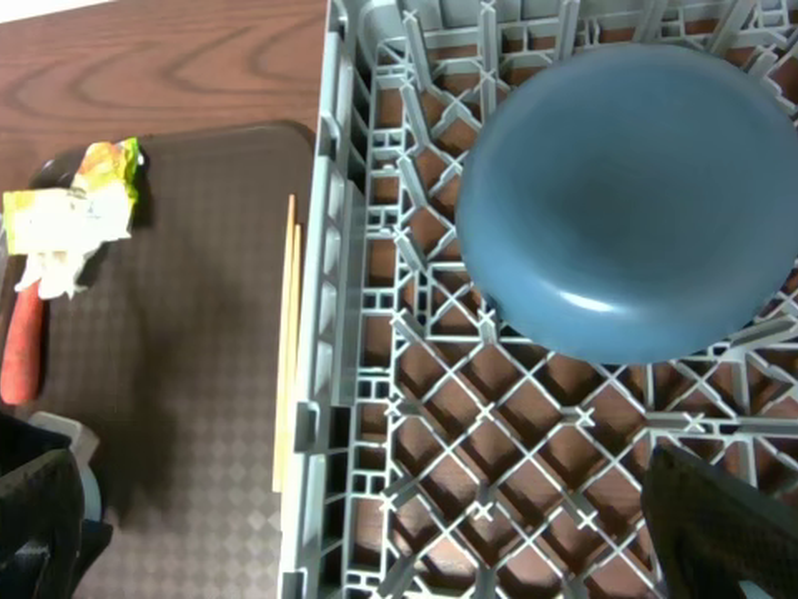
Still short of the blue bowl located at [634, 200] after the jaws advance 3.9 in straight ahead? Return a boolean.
true
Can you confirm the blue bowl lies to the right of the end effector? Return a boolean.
true
